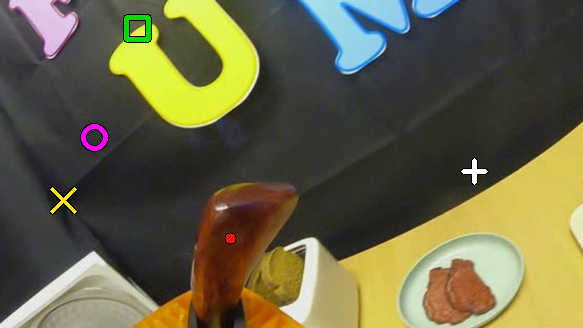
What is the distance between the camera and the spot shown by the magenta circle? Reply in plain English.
That's 30.9 in.
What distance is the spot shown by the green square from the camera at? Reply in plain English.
About 26.2 in from the camera.
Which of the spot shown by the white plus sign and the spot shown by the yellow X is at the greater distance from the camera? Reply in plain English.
The spot shown by the yellow X is more distant.
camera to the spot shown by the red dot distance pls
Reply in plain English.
It's about 3.6 in away.
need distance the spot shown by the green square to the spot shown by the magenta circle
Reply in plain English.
It's about 13.9 in.
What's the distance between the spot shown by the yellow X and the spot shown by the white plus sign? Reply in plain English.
It's about 45.2 in.
